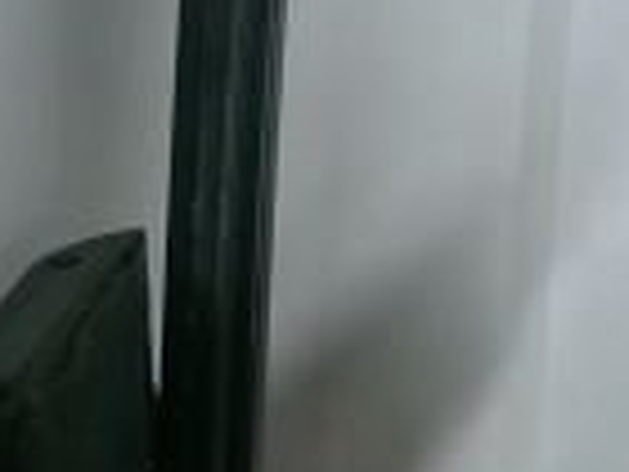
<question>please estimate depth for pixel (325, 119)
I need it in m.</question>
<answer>around 0.151 m</answer>
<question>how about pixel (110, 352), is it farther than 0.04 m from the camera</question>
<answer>yep</answer>
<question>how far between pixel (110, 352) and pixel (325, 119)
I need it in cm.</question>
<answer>around 7.4 cm</answer>
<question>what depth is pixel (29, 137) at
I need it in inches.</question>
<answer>around 5.8 in</answer>
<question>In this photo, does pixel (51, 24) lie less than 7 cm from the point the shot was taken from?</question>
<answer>nope</answer>
